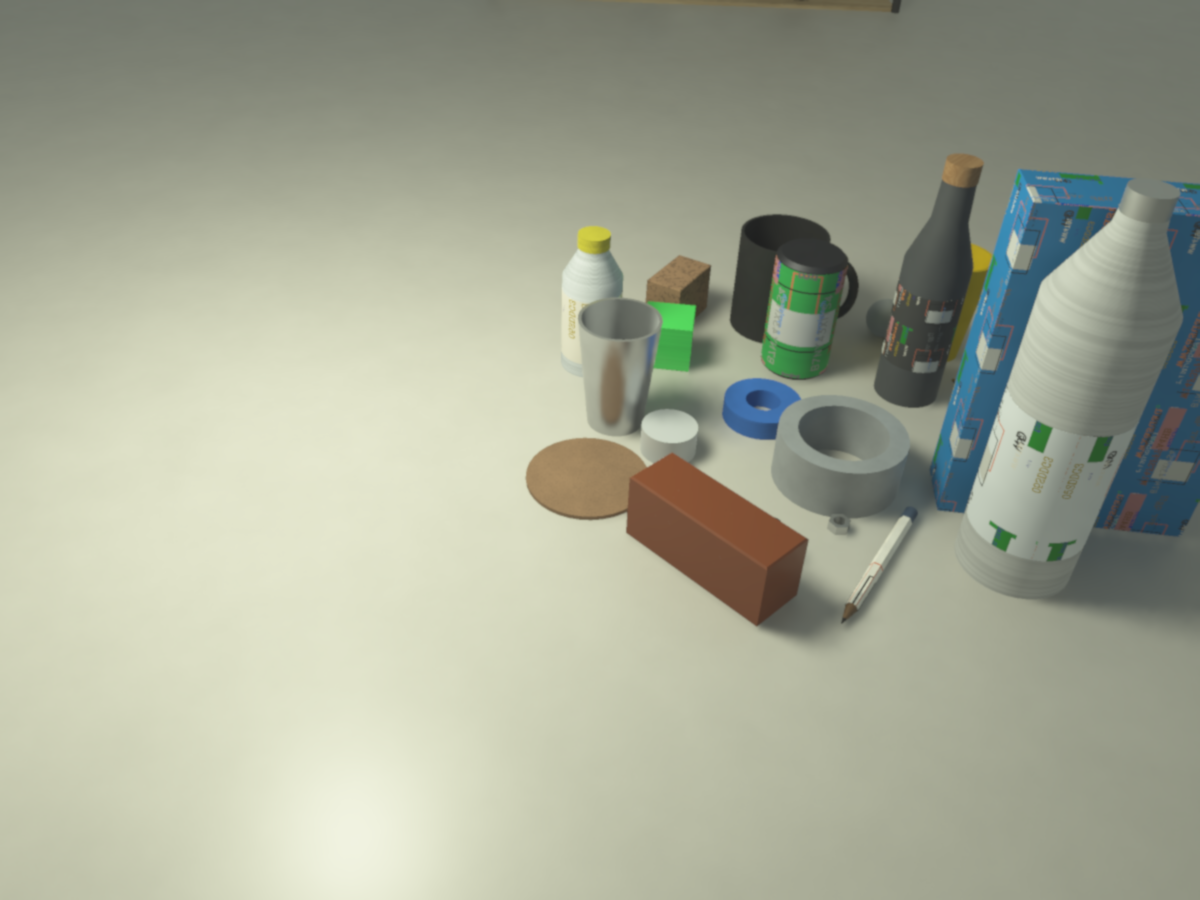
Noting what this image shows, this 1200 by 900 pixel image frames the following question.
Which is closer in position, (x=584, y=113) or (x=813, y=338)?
(x=813, y=338)

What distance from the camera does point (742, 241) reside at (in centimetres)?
103.0

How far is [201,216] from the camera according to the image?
1245mm

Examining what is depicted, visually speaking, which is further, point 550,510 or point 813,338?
point 813,338

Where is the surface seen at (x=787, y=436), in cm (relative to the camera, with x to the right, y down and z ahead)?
(15.5, -1.1, 86.2)

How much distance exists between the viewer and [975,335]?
31.79 inches

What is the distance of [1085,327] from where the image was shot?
25.82 inches

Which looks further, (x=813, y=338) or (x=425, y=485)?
(x=813, y=338)

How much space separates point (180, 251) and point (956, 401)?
849mm

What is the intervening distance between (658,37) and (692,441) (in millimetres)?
1207

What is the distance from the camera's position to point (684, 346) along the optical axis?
1001 mm

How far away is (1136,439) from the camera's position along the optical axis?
80.1cm

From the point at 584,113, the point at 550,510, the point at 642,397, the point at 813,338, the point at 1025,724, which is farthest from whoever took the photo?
the point at 584,113

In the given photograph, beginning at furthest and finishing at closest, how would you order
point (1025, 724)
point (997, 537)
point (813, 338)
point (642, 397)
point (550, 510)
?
1. point (813, 338)
2. point (642, 397)
3. point (550, 510)
4. point (997, 537)
5. point (1025, 724)

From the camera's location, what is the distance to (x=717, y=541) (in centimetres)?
75.0

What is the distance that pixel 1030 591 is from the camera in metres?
0.786

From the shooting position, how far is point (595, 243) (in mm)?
931

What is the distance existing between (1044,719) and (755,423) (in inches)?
13.53

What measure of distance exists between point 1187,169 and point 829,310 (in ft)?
2.731

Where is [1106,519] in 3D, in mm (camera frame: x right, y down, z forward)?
(412, 57, 851)

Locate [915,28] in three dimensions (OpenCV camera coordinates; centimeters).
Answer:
(59.1, -79.0, 195.9)

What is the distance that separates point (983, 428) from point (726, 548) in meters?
0.235

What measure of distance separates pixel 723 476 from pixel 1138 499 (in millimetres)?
330
